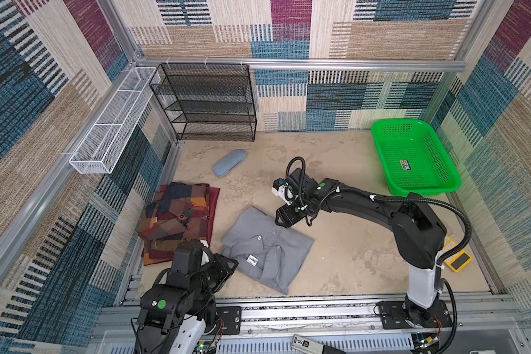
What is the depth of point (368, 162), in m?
1.130
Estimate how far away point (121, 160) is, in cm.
70.2
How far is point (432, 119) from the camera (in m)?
1.189
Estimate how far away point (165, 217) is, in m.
0.908
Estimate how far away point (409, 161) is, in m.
1.121
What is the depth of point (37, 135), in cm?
58.4
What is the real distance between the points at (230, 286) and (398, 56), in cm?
101.2
